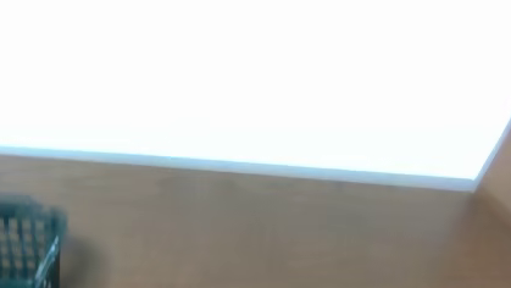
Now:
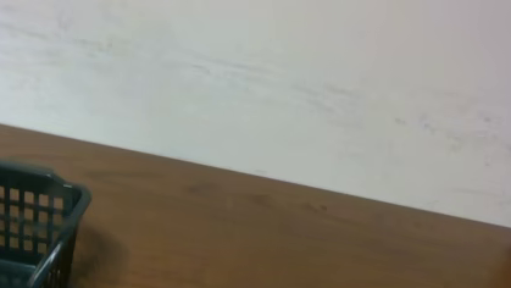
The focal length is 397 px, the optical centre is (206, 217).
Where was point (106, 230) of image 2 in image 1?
[88, 236]
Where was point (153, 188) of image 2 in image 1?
[126, 189]
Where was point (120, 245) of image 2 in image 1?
[102, 250]
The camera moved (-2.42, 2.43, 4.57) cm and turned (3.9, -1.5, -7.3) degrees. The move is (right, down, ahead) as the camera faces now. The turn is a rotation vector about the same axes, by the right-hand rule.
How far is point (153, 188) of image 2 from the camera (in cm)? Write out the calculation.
Same point in image 1: (126, 189)
Lens distortion: small
Without the rotation = (126, 189) rotated by (-3.9, 1.5, 7.3) degrees = (139, 207)
Disparity in y = 207 - 188 = 19 px
Pixels from centre = 207 - 217 = -10 px
Depth = (focal length × move down - pixels from centre × move ahead) / disparity = (397 × 2.43 - (-10) × 4.57) / 19 = (964.71 - (-45.7)) / 19 = 1010.41 / 19 = 53.2 cm
